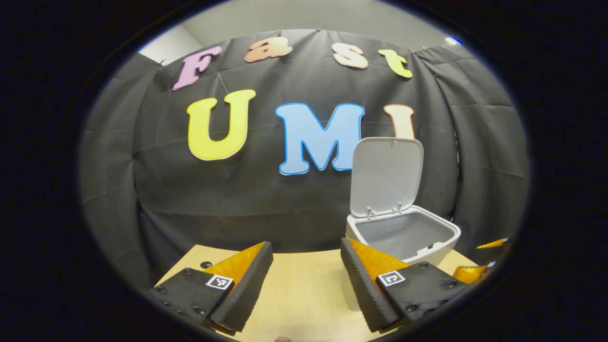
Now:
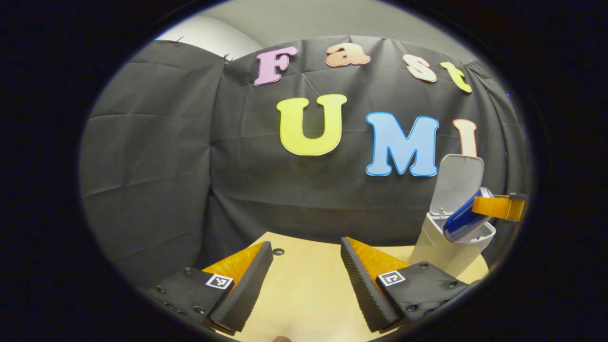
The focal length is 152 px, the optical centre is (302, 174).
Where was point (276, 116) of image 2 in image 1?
[186, 120]
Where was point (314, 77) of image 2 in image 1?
[228, 74]
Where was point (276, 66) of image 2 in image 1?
[196, 68]
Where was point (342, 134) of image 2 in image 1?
[249, 132]
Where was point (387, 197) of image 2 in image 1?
[309, 197]
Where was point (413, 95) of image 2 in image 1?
[334, 82]
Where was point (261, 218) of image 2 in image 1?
[187, 231]
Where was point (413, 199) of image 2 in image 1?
[341, 196]
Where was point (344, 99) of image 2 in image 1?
[252, 93]
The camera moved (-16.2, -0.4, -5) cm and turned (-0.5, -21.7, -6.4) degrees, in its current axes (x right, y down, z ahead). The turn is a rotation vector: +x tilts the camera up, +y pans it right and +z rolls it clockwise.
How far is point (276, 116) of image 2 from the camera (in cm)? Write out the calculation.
Same point in image 1: (186, 120)
Lens distortion: too large to triangulate
Depth by eye ≈ 80.3 cm
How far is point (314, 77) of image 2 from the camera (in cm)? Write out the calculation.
Same point in image 1: (228, 74)
Lens distortion: too large to triangulate
Depth by eye ≈ 72.6 cm
